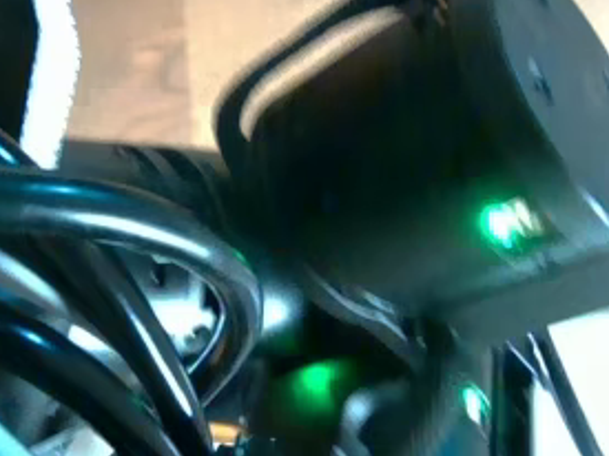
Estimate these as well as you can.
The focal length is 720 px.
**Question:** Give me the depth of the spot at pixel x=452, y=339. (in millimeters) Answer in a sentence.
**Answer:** The depth of the spot at pixel x=452, y=339 is 169 millimeters.

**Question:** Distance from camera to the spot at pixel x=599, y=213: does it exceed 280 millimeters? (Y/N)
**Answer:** N

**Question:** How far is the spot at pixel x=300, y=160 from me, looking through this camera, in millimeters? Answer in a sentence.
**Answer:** The camera is separated from the spot at pixel x=300, y=160 by 148 millimeters.

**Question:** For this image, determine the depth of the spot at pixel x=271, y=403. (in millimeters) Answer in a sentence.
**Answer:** The spot at pixel x=271, y=403 appears at a camera distance of 191 millimeters.

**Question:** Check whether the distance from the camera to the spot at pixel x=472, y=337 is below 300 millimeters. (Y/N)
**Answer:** Y

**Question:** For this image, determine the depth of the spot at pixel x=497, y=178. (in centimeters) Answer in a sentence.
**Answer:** In this image, the depth of the spot at pixel x=497, y=178 is roughly 12.8 centimeters.

